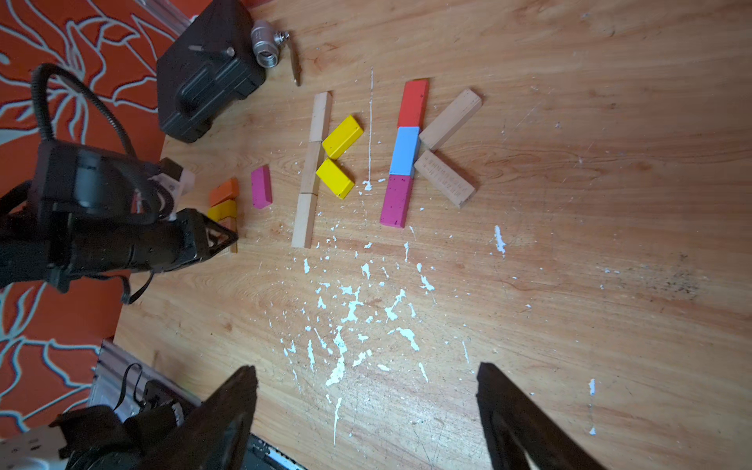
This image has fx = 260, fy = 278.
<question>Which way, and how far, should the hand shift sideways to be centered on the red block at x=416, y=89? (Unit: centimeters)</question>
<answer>6 right</answer>
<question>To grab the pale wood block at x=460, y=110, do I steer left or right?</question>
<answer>right</answer>
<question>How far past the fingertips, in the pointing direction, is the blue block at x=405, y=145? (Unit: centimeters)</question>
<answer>28</answer>
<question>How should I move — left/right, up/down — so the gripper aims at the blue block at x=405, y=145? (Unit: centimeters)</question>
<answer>5 right, then 3 up</answer>
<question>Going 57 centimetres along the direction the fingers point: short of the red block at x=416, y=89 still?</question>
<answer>no</answer>
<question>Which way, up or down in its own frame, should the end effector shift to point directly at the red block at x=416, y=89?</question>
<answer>up</answer>
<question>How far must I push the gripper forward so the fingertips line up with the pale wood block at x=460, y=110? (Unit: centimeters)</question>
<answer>28</answer>
